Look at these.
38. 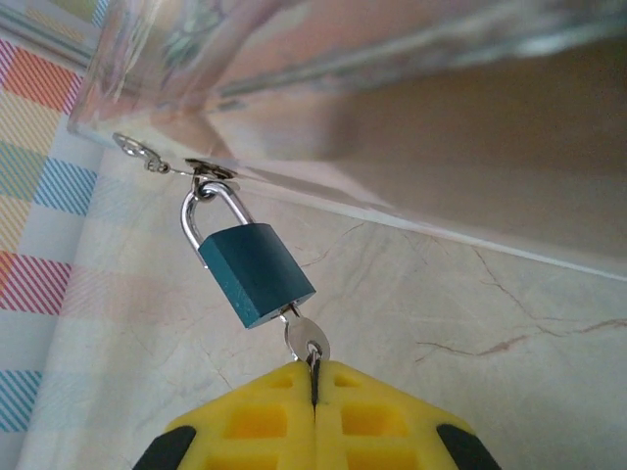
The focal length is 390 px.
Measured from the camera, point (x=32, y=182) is 64.2 centimetres away.
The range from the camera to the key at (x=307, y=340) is 9.9 centimetres.
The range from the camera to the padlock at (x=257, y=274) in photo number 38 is 9.8 centimetres.
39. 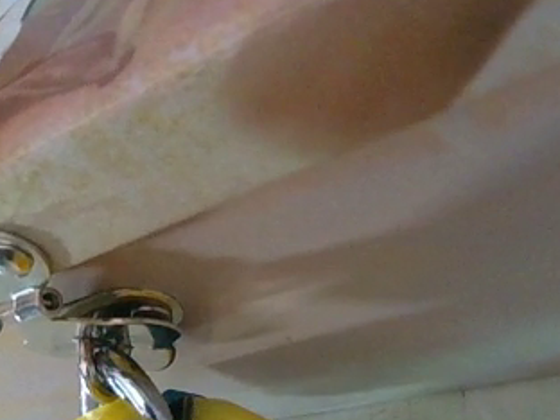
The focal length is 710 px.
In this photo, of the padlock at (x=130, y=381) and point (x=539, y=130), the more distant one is the padlock at (x=130, y=381).
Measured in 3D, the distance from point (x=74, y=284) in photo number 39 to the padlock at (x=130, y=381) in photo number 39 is 1.4 centimetres.
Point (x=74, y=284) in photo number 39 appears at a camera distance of 8.7 centimetres.
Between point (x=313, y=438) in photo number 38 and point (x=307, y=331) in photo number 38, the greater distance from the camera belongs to point (x=307, y=331) in photo number 38.
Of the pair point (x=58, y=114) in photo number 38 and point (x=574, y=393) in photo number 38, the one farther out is point (x=58, y=114) in photo number 38.
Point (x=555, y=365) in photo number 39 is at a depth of 11.1 centimetres.
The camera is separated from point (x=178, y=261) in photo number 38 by 26.8 centimetres.
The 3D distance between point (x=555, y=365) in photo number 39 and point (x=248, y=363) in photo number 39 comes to 4.5 centimetres.
